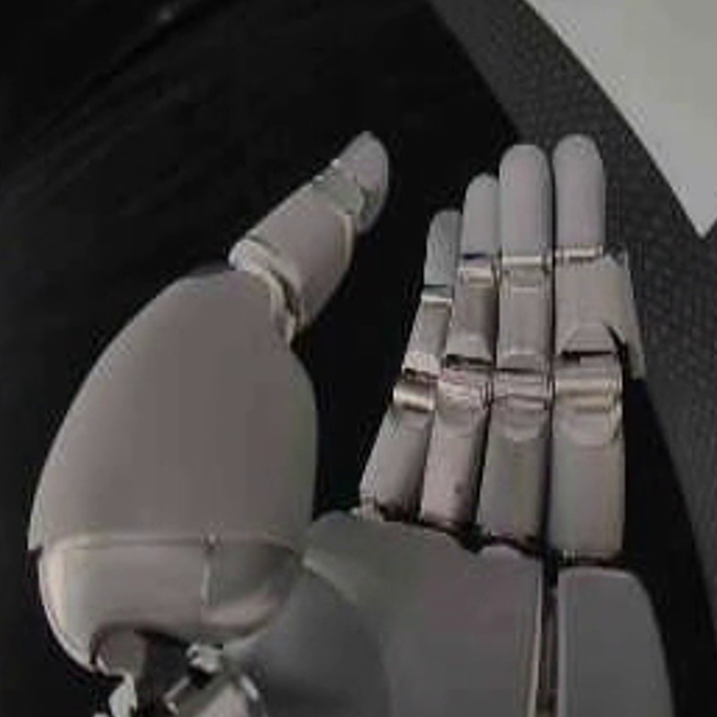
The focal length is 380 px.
**Estimate the distance between the camera and point column 682, row 252.**
17.7cm

**Estimate the distance between the camera and point column 15, row 138.**
115.5cm

**Estimate the distance between the camera and point column 364, row 43.**
93.7cm

**Estimate the distance between the camera and point column 601, row 118.**
20.5cm

**Estimate the distance between the camera and point column 219, row 20.**
113.6cm

**Estimate the distance between the camera and point column 43, row 32.**
91.3cm

**In this picture, how far from the camera is point column 684, row 244?**
17.3cm

